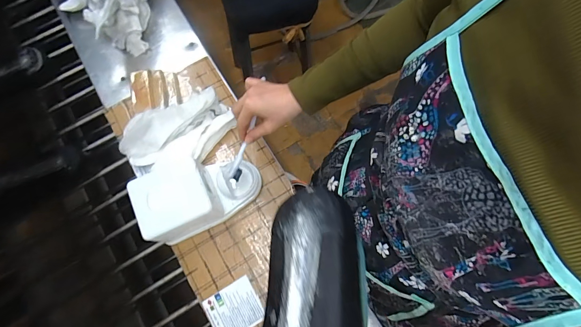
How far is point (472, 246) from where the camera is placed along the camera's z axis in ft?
0.691

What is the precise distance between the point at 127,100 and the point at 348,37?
1318 millimetres

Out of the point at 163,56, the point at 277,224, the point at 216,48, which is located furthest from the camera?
the point at 216,48

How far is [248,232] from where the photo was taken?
0.553 metres

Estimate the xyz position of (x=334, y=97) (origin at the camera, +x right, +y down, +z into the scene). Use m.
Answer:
(0.065, -0.099, 0.468)

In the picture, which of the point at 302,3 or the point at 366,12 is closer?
the point at 302,3

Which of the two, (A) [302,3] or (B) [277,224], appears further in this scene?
(A) [302,3]

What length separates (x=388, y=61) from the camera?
44.0 cm

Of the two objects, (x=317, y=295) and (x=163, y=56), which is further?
(x=163, y=56)

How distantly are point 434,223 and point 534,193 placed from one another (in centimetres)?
7.4

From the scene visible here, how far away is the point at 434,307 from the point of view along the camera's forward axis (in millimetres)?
353

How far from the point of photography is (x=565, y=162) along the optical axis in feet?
0.533

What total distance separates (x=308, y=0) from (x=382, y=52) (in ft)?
2.305

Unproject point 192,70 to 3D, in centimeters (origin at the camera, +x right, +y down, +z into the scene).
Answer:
(-20.2, -19.1, 64.7)

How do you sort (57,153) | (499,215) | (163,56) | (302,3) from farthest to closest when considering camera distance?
(302,3)
(163,56)
(57,153)
(499,215)

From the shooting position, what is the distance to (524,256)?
180 millimetres

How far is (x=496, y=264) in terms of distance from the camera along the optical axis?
19.1 centimetres

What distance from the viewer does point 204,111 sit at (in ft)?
1.927

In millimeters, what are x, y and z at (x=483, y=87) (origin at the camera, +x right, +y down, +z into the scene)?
(124, -49, 201)

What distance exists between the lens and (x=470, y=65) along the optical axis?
0.682 ft

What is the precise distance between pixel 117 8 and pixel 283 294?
67.0 centimetres

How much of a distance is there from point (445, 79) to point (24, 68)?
80.6 cm

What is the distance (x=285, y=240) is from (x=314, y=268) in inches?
1.46
